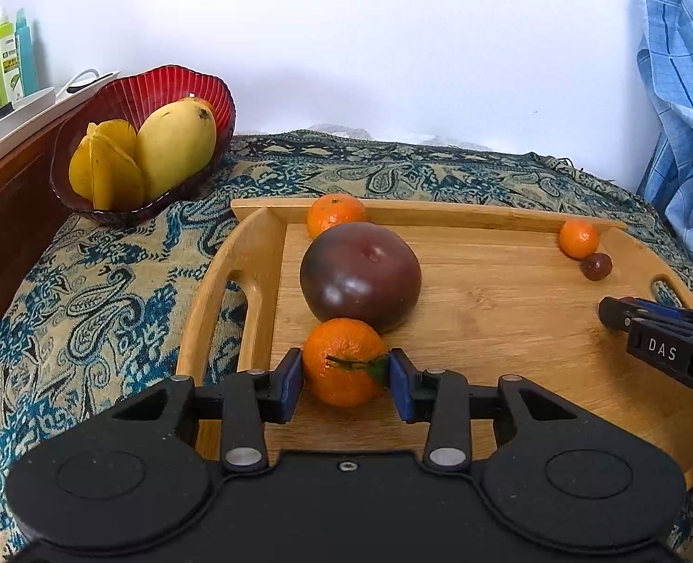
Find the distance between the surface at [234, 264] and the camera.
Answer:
19.0 centimeters.
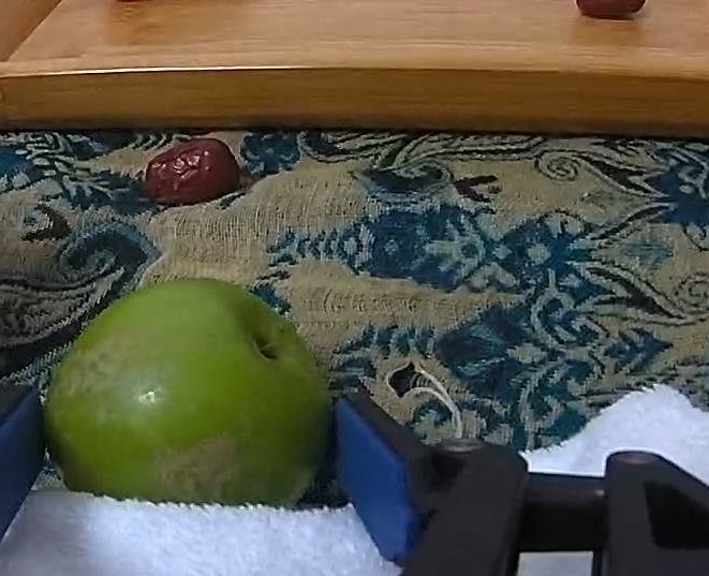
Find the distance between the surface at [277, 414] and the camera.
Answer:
12.2 centimeters.
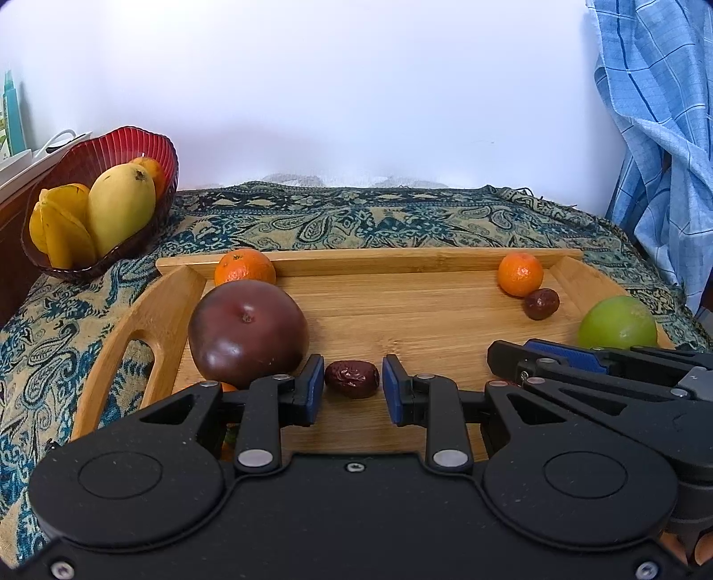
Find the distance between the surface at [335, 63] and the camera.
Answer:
40.9 centimeters.
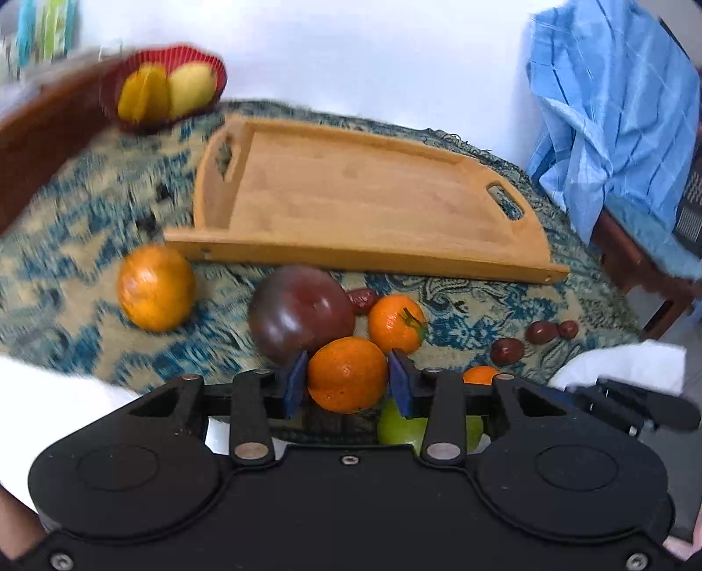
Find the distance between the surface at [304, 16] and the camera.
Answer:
51.0 centimeters.
